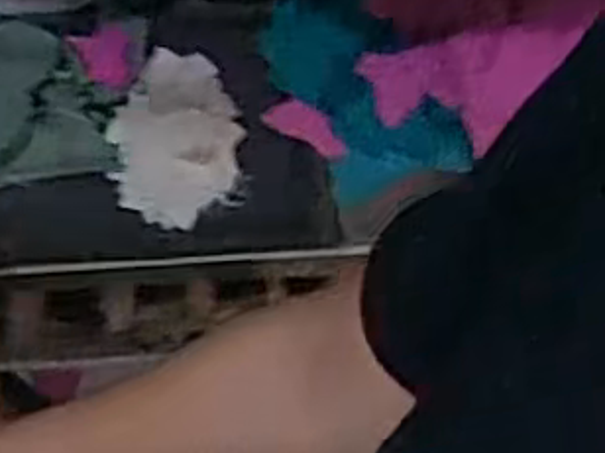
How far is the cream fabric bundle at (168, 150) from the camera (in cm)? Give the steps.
Edges: (166, 48), (166, 230)
Actual span ≈ 14.0 cm
Span in pixels = 230 - 48 = 182 px
Focal length ≈ 1170 px
Depth = focal length · actual span / span in pixels = 1170 · 14.0 / 182 = 90.0 cm
